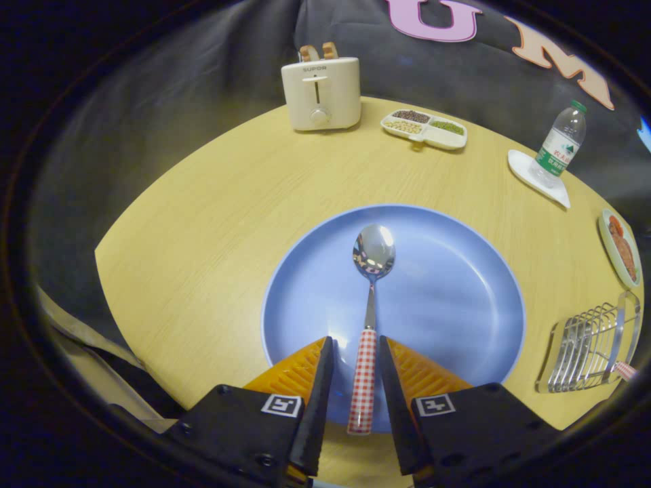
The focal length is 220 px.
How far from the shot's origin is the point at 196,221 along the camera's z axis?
0.28m

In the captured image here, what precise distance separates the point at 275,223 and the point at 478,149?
38.2 centimetres

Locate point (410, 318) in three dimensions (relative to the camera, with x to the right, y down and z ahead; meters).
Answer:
(0.068, 0.070, 0.162)

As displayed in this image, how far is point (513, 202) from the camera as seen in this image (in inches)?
8.82

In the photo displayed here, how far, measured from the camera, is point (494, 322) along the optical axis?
0.14 meters

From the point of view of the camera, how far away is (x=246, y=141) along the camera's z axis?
1.270 feet

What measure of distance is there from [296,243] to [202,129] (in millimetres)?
739

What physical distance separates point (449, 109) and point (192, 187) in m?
0.67

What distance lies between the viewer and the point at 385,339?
0.14 m

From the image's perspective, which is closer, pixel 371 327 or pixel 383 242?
pixel 371 327

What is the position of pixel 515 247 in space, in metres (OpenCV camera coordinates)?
(0.214, 0.001, 0.186)

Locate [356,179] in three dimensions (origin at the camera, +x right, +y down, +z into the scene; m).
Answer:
(0.037, -0.095, 0.272)

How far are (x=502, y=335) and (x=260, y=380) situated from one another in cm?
18.2

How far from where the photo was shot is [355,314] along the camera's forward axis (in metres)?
0.17

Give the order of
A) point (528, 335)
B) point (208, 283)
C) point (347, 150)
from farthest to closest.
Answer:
point (347, 150) → point (208, 283) → point (528, 335)

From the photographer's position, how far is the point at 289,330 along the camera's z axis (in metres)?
0.16

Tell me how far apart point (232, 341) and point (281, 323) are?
0.07 metres

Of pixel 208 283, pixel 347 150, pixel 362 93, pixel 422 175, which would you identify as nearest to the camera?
pixel 208 283

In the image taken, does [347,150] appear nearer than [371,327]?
No

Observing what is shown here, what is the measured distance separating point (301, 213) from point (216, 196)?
0.495 feet

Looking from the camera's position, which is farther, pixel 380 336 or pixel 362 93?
pixel 362 93

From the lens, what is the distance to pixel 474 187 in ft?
0.81

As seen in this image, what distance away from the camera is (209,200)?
11.72 inches
